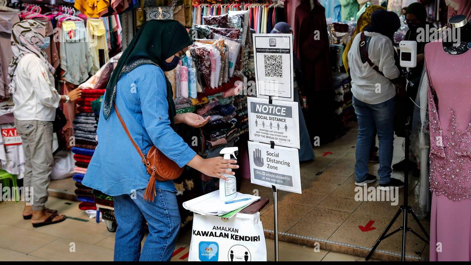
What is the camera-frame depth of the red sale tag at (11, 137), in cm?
499.6
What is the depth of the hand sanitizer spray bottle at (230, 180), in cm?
261.5
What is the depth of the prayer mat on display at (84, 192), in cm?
457.0
